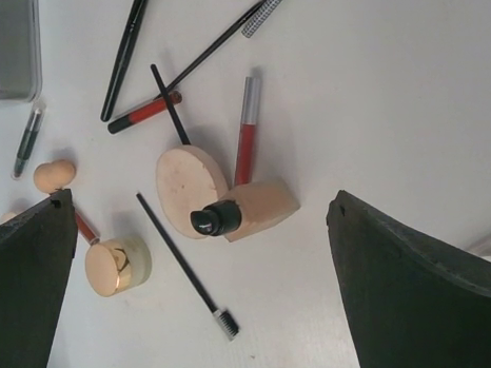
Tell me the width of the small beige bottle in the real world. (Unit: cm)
4 centimetres
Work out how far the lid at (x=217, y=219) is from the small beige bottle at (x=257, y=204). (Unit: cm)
4 centimetres
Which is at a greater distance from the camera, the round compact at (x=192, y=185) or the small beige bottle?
the round compact
